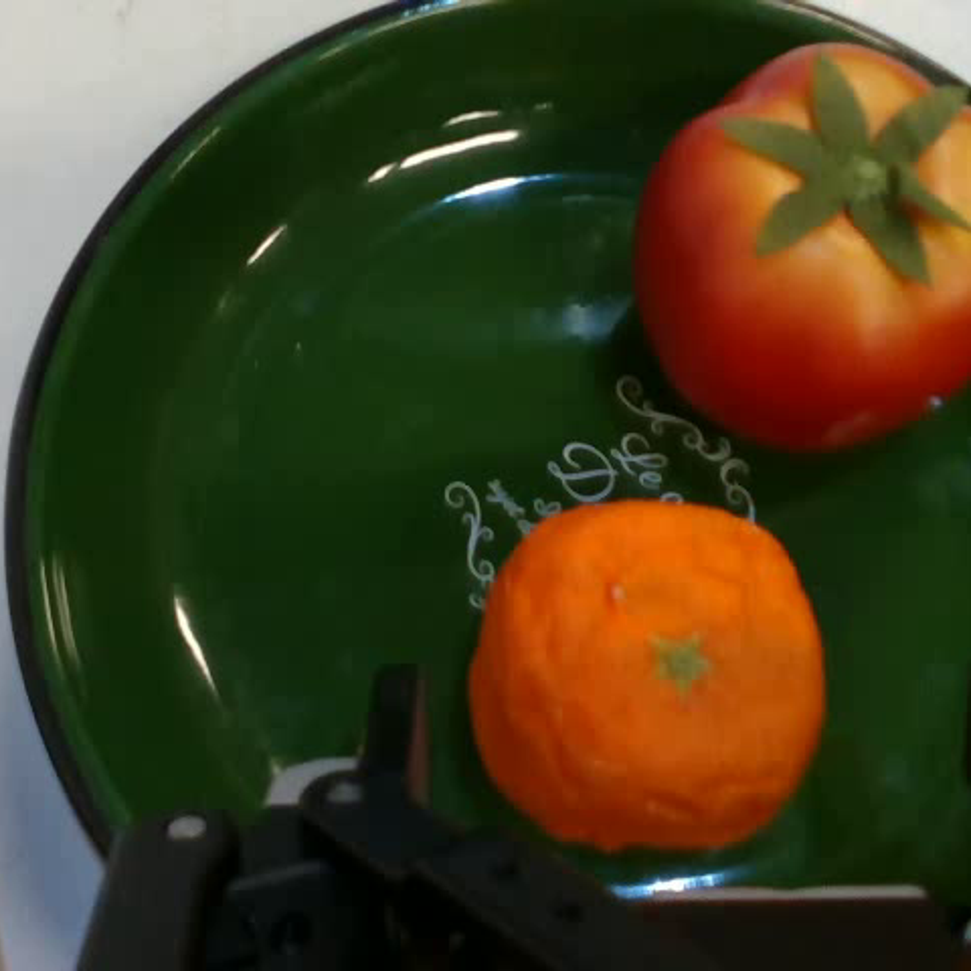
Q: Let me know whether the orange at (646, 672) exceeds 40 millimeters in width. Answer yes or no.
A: Yes.
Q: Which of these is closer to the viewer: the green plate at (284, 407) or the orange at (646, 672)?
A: The orange.
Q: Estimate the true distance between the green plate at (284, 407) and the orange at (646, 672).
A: 10.6 centimeters.
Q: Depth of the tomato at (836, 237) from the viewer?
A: 20.9 centimeters.
